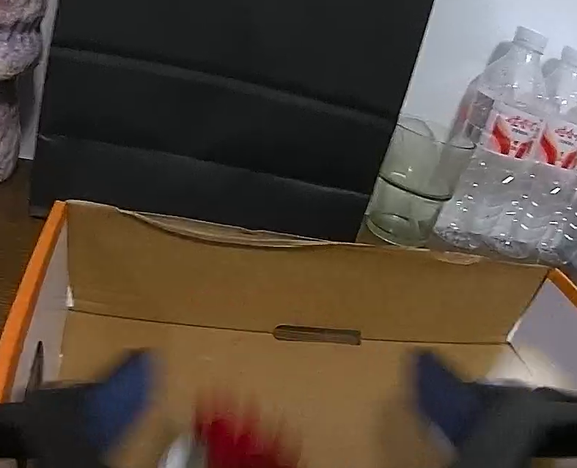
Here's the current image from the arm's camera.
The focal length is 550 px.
Input: Please tell me whether pixel (70, 191) or pixel (339, 397) is farther from the camera.
Output: Pixel (70, 191)
Input: Work out which of pixel (502, 18) and pixel (132, 321) is closer to the camera.
Output: Pixel (132, 321)
Input: distance from camera to pixel (269, 393)?
Output: Approximately 29.5 cm
Input: Which one is closer up, pixel (179, 347) or pixel (443, 225)?
Output: Pixel (179, 347)
Input: distance from pixel (502, 18) to pixel (443, 225)?
Output: Approximately 21.9 cm
Input: How far would I have to move to get from pixel (179, 347) to pixel (70, 191) in a straight line?
Output: Approximately 15.8 cm
